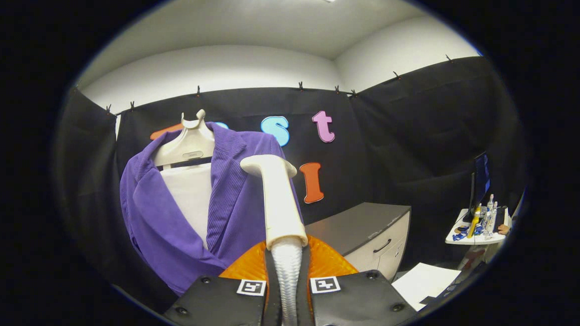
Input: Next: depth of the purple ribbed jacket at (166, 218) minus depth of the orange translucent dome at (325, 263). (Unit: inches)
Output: By about 6.7 inches.
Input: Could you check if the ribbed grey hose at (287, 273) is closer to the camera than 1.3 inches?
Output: Nope
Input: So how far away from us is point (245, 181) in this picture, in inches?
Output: 13.9 inches, roughly.
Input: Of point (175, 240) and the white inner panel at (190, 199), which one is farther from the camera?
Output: The white inner panel at (190, 199) lies farther out.
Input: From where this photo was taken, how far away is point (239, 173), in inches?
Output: It's roughly 13.9 inches from the lens.
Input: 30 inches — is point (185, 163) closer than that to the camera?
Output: Yep
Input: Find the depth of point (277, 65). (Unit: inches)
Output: It's 63.1 inches away.
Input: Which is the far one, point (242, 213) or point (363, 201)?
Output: Probably point (363, 201).
